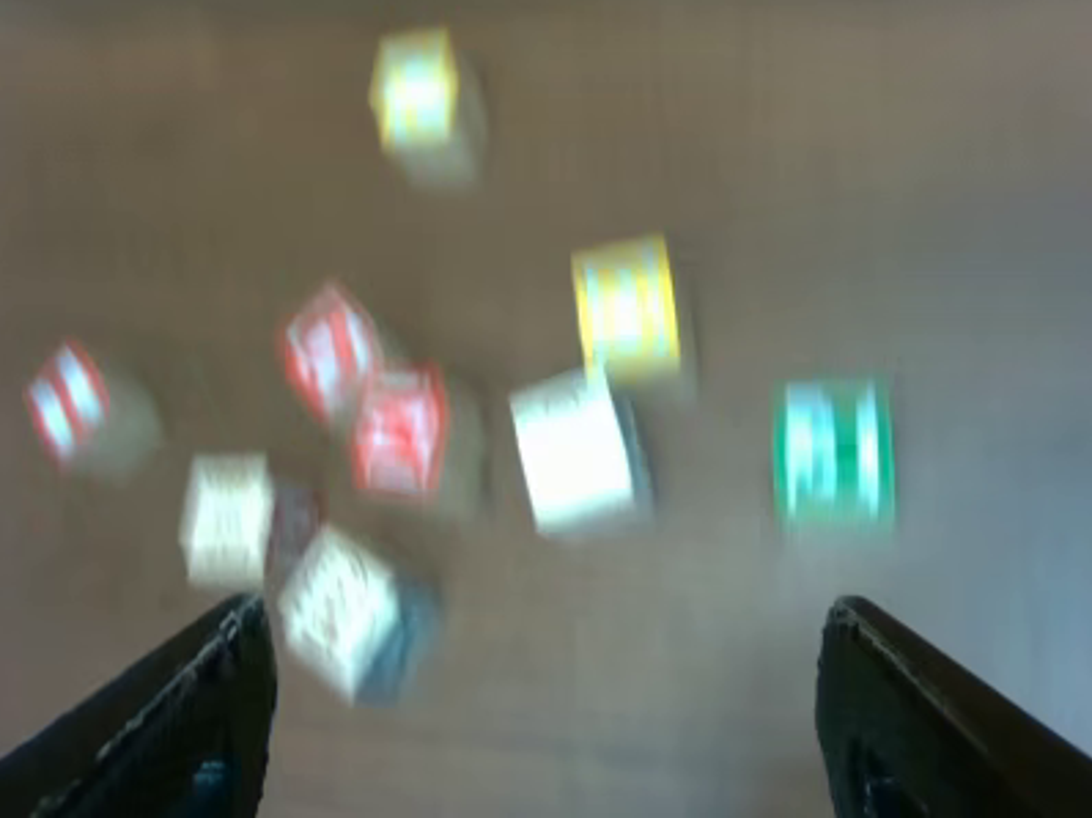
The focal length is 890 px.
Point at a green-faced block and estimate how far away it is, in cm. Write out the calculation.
Location: (832, 424)
Endpoints: (775, 454), (890, 454)
Size in pixels = 890 - 775 = 115 px
Real size ≈ 2.9 cm
Depth = focal length × real size / size in pixels = 890 × 2.9 / 115 = 22.4 cm
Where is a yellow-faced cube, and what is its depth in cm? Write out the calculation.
Location: (632, 333)
Endpoints: (581, 318), (676, 303)
Size in pixels = √((676 - 581)² + (318 - 303)²) = 96 px
Real size ≈ 2.9 cm
Depth = focal length × real size / size in pixels = 890 × 2.9 / 96 = 26.9 cm
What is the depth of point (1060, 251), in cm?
26.0
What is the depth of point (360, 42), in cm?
40.6
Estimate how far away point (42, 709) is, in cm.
32.4
